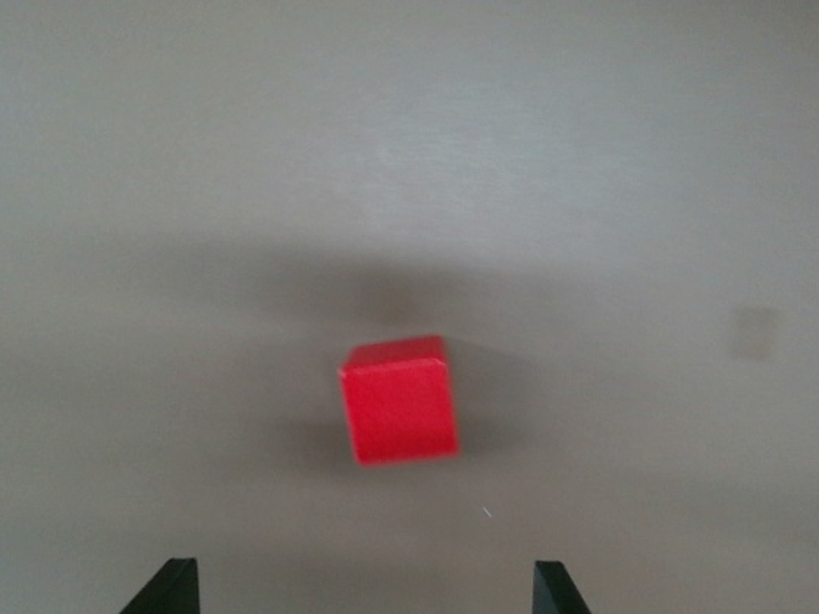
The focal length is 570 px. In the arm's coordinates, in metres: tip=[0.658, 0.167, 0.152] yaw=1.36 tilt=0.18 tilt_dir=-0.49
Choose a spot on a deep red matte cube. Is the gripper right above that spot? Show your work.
Deep red matte cube: pixel (397, 381)
Where the gripper would land: (391, 438)
Gap right in the picture ≈ 0.003 m
Gap up in the picture ≈ 0.028 m
Picture right, in the arm's axes = (cos(yaw), sin(yaw)) = (cos(1.36), sin(1.36)) = (0.209, 0.978)
Picture up, in the arm's axes = (-sin(yaw), cos(yaw)) = (-0.978, 0.209)
Move = gap right × picture right + gap up × picture up = 0.003 × (0.209, 0.978) + 0.028 × (-0.978, 0.209) = (-0.027, 0.009) m
New position = tip + move = (0.658, 0.167) + (-0.027, 0.009) = (0.631, 0.176) m
Length of the move = √((-0.027)² + 0.009²) = 0.028 m
Lined up (within 0.02 m)? 0.028 ≥ 0.02, so no
